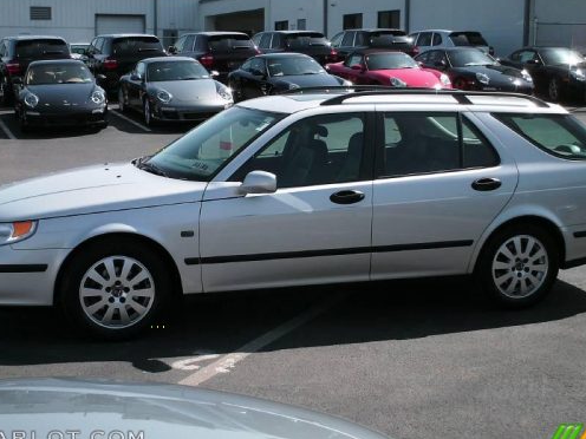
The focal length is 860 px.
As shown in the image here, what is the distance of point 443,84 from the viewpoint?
20.2 m

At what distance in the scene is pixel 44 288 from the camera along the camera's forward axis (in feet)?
17.5

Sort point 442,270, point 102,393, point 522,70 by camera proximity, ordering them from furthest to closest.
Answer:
point 522,70 > point 442,270 > point 102,393

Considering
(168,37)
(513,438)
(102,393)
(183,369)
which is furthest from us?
(168,37)

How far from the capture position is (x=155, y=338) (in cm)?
559

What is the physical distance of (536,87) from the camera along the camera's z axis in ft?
79.2

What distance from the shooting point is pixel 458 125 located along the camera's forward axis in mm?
6202

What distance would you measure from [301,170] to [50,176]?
5.99 feet

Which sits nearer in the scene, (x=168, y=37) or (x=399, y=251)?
(x=399, y=251)

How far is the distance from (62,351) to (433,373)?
2263mm

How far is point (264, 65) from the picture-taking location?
19.5 meters

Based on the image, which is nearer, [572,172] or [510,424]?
[510,424]

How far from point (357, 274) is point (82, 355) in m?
1.87

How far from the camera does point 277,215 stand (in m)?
5.58

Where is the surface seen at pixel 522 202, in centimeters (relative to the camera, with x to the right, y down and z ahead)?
(163, -12, 610)

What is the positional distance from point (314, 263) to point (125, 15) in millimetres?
48212

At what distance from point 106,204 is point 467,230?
8.08 ft

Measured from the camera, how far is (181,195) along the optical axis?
18.1 ft

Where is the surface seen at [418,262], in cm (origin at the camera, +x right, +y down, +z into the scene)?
(87, 30, 594)

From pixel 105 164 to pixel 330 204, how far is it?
1943 mm

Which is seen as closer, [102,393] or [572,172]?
[102,393]

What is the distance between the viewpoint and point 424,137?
240 inches

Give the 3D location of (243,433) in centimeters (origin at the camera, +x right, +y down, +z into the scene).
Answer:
(-13, 57, 231)
